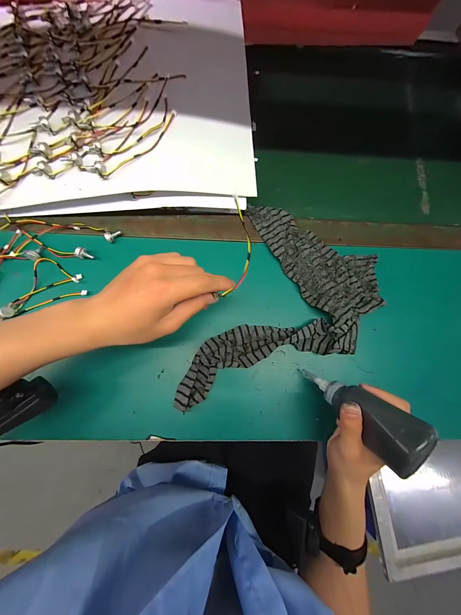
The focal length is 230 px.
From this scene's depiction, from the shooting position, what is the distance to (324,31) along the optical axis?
1.512 feet

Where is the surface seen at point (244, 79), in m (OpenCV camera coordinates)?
(0.023, -0.377, 0.379)

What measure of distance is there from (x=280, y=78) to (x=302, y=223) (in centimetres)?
34.0

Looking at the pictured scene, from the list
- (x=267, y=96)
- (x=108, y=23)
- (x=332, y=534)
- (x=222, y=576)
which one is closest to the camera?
(x=222, y=576)

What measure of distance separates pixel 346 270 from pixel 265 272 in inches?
4.90

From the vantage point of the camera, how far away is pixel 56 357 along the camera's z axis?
0.198 metres

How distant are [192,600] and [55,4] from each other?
77.4 cm

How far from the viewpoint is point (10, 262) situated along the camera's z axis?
355 millimetres

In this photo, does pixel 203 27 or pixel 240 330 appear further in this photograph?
pixel 203 27

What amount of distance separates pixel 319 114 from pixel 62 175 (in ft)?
1.654

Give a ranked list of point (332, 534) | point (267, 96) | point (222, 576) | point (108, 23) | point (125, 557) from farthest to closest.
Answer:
point (267, 96) → point (108, 23) → point (332, 534) → point (222, 576) → point (125, 557)

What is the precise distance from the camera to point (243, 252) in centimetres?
38.1

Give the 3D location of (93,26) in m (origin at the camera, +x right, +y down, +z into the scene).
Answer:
(-0.213, -0.437, 0.357)

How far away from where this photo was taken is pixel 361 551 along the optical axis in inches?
11.20

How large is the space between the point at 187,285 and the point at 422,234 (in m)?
0.452

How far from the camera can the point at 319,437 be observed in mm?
325

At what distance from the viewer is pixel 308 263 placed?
36.9 cm

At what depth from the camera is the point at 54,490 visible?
0.831 meters

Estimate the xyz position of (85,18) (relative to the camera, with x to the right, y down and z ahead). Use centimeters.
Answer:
(-22.8, -45.2, 35.9)

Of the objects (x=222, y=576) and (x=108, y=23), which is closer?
(x=222, y=576)

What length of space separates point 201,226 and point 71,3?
15.60 inches

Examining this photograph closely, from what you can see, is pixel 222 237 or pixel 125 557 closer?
pixel 125 557

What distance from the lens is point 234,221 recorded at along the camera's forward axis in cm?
39.3
